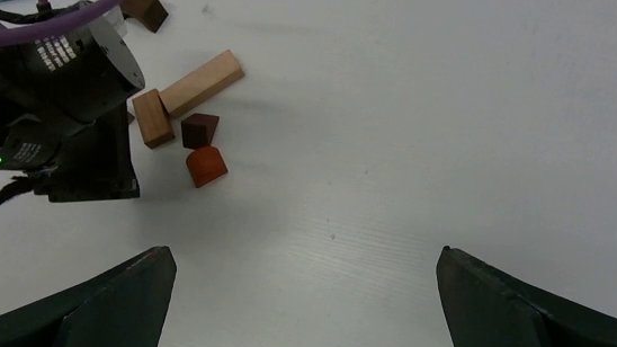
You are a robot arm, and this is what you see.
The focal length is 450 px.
<question>Along the gripper's pointing direction, how far is the fingertip plane from the dark brown block at pixel (197, 126)? In mm, please.</question>
<answer>256</answer>
<question>By how much, and which way, is the dark brown block at pixel (197, 126) off to the side of the gripper? In mm, please. Use signs: + is left.</question>
<answer>105</answer>
